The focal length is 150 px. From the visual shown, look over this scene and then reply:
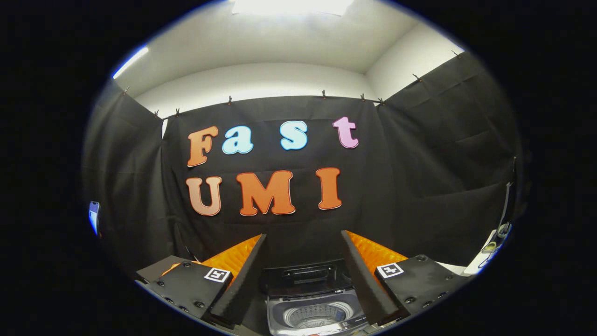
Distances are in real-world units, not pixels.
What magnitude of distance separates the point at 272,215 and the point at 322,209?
34.3 centimetres

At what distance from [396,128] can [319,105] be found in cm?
74.7

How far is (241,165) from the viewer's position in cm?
97.6

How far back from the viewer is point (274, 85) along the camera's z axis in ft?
4.392

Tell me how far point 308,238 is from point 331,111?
45.89 inches

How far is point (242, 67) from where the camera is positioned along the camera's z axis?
131.0cm

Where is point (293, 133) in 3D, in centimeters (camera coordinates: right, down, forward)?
(-7.1, -32.0, 107.7)

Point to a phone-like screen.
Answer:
(94, 215)

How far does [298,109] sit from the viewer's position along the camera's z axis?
1.136 m

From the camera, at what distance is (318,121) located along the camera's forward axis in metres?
1.137

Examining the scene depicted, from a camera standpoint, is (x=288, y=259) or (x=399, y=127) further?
(x=399, y=127)

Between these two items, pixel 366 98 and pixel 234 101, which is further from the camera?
pixel 366 98

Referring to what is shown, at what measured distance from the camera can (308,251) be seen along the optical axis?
0.929 metres

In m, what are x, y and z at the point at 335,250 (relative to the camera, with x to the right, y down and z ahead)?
(0.241, 0.676, 0.951)

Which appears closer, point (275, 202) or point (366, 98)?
point (275, 202)

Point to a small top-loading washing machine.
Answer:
(313, 313)

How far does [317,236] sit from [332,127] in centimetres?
95.2

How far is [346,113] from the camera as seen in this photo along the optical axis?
1.216 metres

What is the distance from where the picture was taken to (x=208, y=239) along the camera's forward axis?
85.4cm
